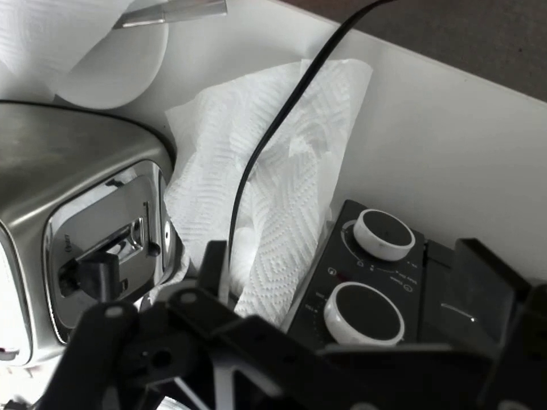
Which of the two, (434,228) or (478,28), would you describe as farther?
(478,28)

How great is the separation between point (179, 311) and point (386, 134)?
27.8cm

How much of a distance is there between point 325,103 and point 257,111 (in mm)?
65

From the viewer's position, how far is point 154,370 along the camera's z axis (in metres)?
0.110

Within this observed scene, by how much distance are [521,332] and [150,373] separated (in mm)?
91

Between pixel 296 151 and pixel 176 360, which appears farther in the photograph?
pixel 296 151

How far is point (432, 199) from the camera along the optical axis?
1.160ft

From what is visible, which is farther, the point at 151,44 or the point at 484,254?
the point at 151,44

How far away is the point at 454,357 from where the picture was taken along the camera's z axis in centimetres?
9.4

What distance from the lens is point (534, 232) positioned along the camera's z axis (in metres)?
0.339

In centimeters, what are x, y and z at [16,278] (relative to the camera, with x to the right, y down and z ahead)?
(-16.3, 4.7, 26.1)

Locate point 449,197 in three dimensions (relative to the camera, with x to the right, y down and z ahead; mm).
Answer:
(145, -6, 349)

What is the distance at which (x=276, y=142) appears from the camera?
1.203 ft

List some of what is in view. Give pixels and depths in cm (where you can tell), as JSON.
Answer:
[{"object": "dark control panel", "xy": [376, 271], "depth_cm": 28.3}, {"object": "round white-rimmed top knob", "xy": [366, 313], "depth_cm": 22.3}, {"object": "thin black cord", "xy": [273, 128]}, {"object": "rumpled white paper towel", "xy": [293, 193], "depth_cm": 31.7}]

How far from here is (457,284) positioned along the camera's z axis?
0.520 ft

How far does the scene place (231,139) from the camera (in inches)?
14.57

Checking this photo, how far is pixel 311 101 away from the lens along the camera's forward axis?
1.085 ft

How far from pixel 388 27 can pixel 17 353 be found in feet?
3.275
